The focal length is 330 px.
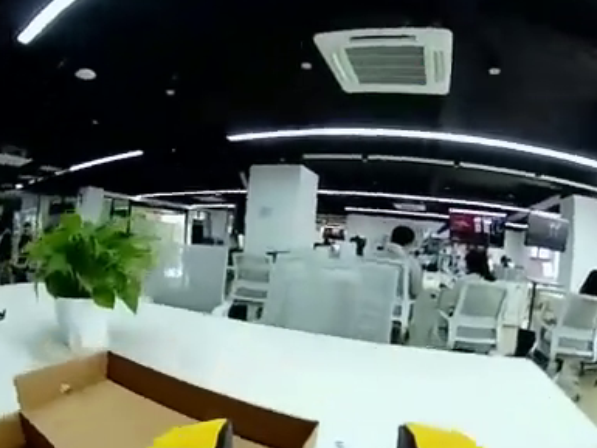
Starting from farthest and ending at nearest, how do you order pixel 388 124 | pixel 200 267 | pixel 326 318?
1. pixel 388 124
2. pixel 200 267
3. pixel 326 318

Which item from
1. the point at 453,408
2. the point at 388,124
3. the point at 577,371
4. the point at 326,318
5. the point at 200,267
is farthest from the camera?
the point at 388,124

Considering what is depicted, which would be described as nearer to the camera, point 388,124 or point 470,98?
point 470,98

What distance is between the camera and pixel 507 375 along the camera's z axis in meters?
0.643

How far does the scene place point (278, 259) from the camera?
1.196 meters

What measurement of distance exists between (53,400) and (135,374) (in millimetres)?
117

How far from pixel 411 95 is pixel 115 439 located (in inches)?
136.45

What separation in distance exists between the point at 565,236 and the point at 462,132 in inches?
68.32

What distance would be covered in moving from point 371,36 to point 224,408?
7.588ft

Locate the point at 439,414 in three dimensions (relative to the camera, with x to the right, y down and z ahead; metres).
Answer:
(0.256, 0.332, 0.472)

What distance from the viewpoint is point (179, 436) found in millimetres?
80

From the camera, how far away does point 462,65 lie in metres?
2.346

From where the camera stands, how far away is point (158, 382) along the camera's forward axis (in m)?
0.321

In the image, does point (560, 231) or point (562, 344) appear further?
point (560, 231)

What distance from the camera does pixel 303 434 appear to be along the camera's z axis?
0.849 ft

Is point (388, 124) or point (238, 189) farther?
point (238, 189)

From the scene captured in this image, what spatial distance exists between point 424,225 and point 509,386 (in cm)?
434.0

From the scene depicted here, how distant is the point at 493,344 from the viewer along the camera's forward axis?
2.269 metres

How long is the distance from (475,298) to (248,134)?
11.101 feet

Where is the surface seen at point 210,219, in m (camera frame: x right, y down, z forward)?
(-1.344, -0.094, 4.884)

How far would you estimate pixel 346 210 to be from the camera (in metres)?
4.979

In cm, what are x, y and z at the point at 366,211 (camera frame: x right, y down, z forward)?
(103.2, -20.2, 490.2)

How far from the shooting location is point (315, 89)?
3138 mm
